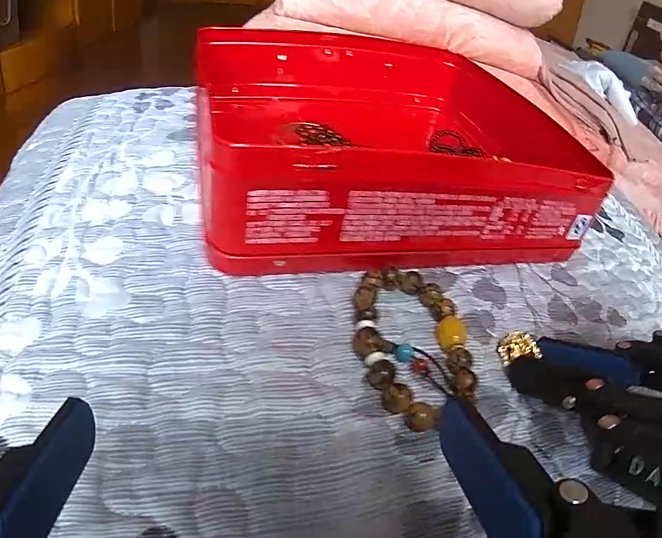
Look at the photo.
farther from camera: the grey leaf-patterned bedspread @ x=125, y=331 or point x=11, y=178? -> point x=11, y=178
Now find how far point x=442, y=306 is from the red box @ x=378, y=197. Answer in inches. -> 2.3
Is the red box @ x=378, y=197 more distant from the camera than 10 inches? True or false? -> false
